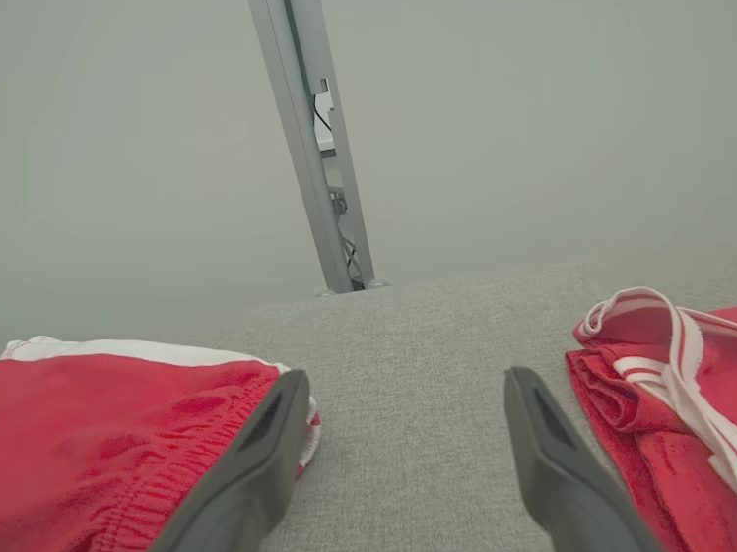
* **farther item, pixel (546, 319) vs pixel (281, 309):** pixel (281, 309)
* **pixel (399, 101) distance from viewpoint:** 24.3 inches
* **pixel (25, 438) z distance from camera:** 9.3 inches
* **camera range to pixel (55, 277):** 27.5 inches
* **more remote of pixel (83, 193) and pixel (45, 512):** pixel (83, 193)
